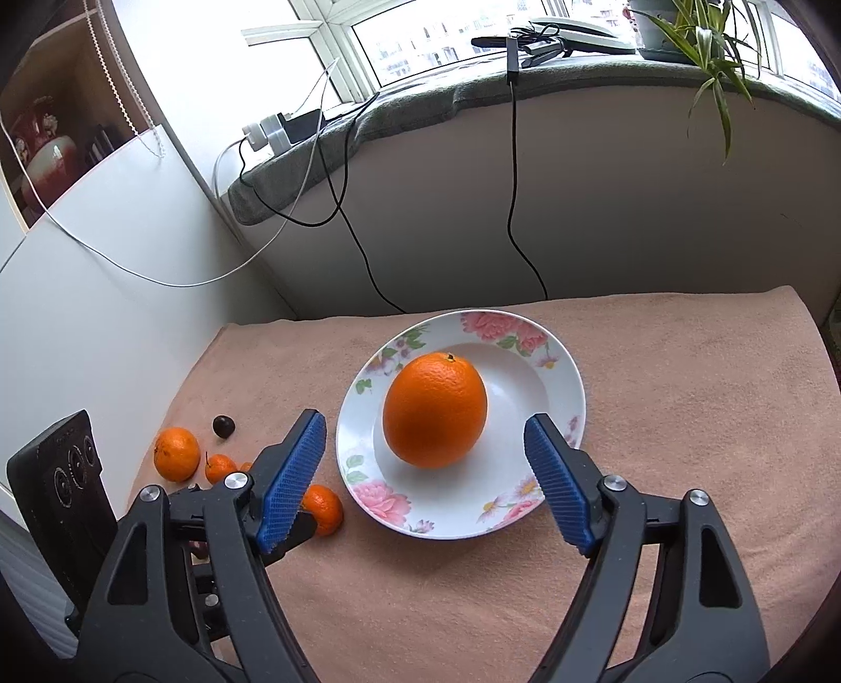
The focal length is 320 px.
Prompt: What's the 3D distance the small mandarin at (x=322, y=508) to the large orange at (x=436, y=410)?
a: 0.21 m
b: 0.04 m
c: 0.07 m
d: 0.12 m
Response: d

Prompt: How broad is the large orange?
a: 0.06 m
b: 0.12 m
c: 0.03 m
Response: a

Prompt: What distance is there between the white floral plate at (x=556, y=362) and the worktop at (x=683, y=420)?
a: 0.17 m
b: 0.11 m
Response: b

